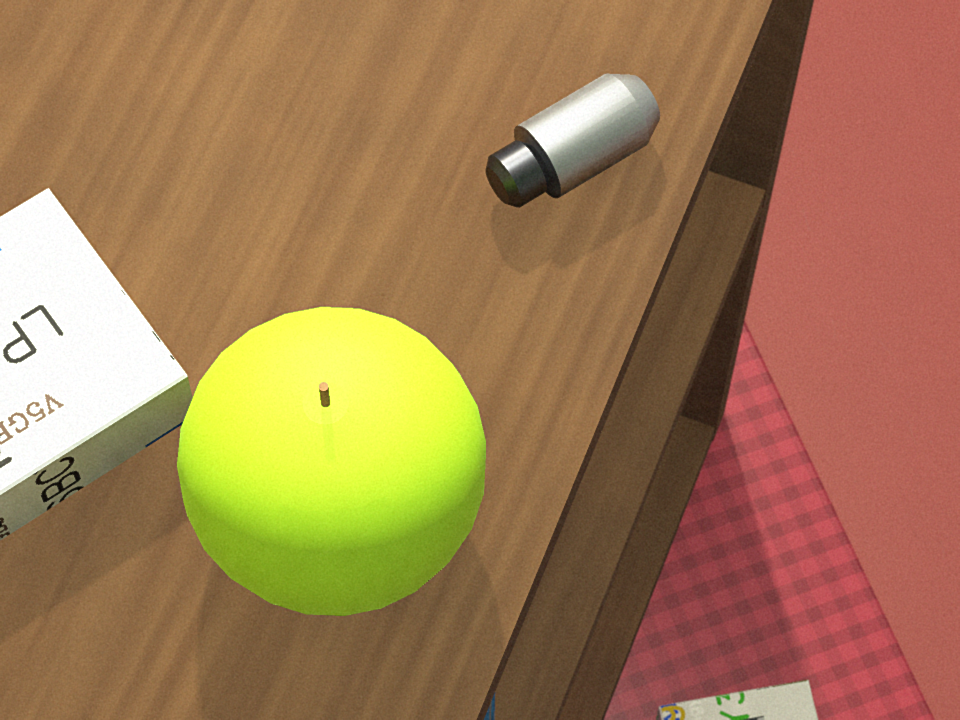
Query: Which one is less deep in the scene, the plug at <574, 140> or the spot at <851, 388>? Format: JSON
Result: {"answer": "plug at <574, 140>"}
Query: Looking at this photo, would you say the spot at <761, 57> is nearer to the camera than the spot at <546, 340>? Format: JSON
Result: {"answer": false}
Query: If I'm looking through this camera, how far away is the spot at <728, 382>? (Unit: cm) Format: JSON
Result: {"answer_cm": 122}
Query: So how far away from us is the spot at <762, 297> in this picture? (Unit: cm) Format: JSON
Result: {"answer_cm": 203}
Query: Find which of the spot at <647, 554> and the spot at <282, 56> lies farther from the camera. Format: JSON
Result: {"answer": "spot at <647, 554>"}
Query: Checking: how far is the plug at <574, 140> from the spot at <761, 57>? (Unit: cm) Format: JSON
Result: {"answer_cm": 22}
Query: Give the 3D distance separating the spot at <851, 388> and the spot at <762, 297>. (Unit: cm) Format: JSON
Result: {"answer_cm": 10}
